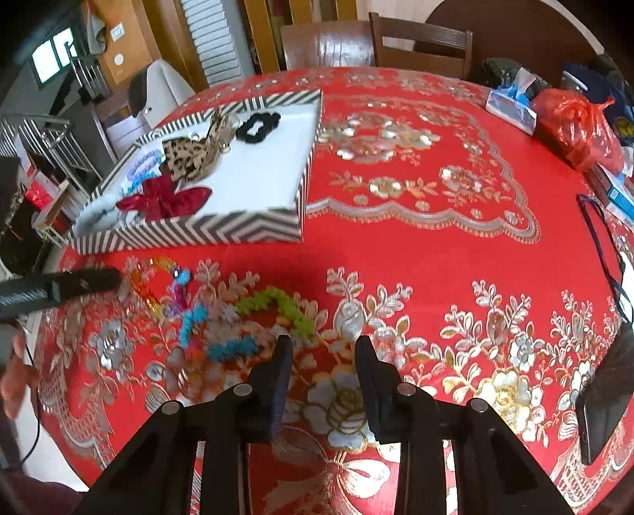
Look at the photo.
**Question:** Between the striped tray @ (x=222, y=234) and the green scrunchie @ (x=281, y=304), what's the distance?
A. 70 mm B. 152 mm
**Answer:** A

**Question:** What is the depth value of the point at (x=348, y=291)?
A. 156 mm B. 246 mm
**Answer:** A

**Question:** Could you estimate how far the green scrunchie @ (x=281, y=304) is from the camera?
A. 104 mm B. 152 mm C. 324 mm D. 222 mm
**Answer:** B

